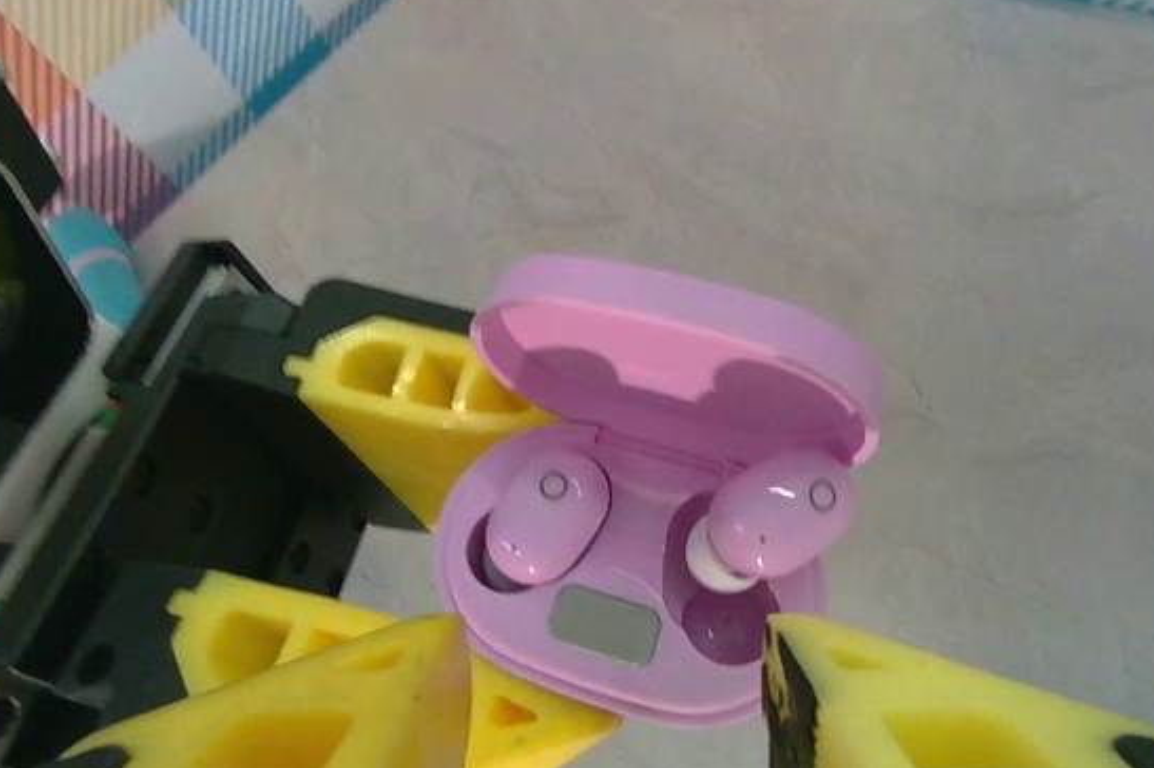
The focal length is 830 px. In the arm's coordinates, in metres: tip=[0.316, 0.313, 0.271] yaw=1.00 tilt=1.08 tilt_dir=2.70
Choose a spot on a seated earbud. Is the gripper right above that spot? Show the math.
Seated earbud: pixel (549, 515)
Going straight down, the gripper lands at: (657, 701)
Offset right in the picture ≈ -0.013 m
Offset up in the picture ≈ 0.024 m
Picture right, in the arm's axes = (cos(yaw), sin(yaw)) = (cos(1.00), sin(1.00)) = (0.540, 0.841)
Picture up, in the arm's axes = (-sin(yaw), cos(yaw)) = (-0.841, 0.540)
Move = offset right · picture right + offset up · picture up = -0.013 · (0.540, 0.841) + 0.024 · (-0.841, 0.540) = (-0.027, 0.002) m
Target = tip + move = (0.316, 0.313) + (-0.027, 0.002) = (0.289, 0.315) m
Length of the move = √((-0.027)² + 0.002²) = 0.027 m
Lined up (within 0.02 m)? 0.027 ≥ 0.02, so no
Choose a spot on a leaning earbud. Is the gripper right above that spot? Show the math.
Leaning earbud: pixel (777, 515)
Going straight down, the gripper lands at: (657, 701)
Offset right in the picture ≈ 0.019 m
Offset up in the picture ≈ 0.020 m
Picture right, in the arm's axes = (cos(yaw), sin(yaw)) = (cos(1.00), sin(1.00)) = (0.540, 0.841)
Picture up, in the arm's axes = (-sin(yaw), cos(yaw)) = (-0.841, 0.540)
Move = offset right · picture right + offset up · picture up = 0.019 · (0.540, 0.841) + 0.020 · (-0.841, 0.540) = (-0.007, 0.027) m
Target = tip + move = (0.316, 0.313) + (-0.007, 0.027) = (0.309, 0.340) m
Length of the move = √((-0.007)² + 0.027²) = 0.028 m
Lined up (within 0.02 m)? 0.028 ≥ 0.02, so no
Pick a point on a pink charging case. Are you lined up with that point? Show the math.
Pink charging case: pixel (665, 374)
Going straight down, the gripper lands at: (657, 701)
Offset right in the picture ≈ 0.006 m
Offset up in the picture ≈ 0.043 m
Picture right, in the arm's axes = (cos(yaw), sin(yaw)) = (cos(1.00), sin(1.00)) = (0.540, 0.841)
Picture up, in the arm's axes = (-sin(yaw), cos(yaw)) = (-0.841, 0.540)
Move = offset right · picture right + offset up · picture up = 0.006 · (0.540, 0.841) + 0.043 · (-0.841, 0.540) = (-0.033, 0.028) m
Target = tip + move = (0.316, 0.313) + (-0.033, 0.028) = (0.283, 0.341) m
Length of the move = √((-0.033)² + 0.028²) = 0.043 m
Lined up (within 0.02 m)? 0.043 ≥ 0.02, so no
